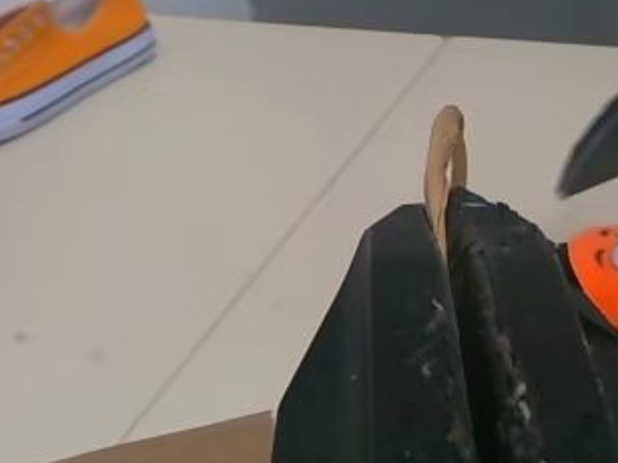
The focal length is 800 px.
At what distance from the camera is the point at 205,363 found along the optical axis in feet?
1.331

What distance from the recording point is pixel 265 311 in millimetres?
432

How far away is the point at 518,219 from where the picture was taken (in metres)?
0.082

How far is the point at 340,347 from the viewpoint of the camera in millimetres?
69

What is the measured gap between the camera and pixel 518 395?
2.37 inches

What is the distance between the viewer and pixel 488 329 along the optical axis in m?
0.066

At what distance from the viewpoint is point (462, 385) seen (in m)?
0.062

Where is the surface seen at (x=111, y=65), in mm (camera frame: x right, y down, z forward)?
(-171, -146, 703)

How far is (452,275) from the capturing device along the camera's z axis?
77 mm

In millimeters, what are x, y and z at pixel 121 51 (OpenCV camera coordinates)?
(-165, -161, 715)

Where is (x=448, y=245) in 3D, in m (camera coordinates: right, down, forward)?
(0.014, 0.001, 0.081)

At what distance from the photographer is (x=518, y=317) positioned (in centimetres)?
6.6
